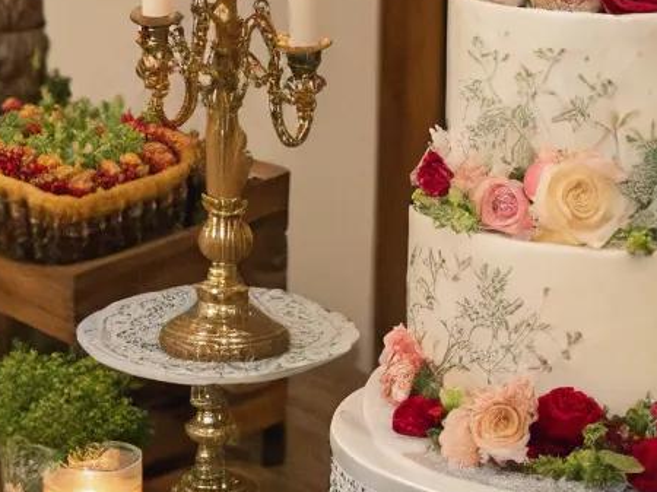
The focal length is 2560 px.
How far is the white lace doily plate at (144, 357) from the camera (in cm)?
230.3
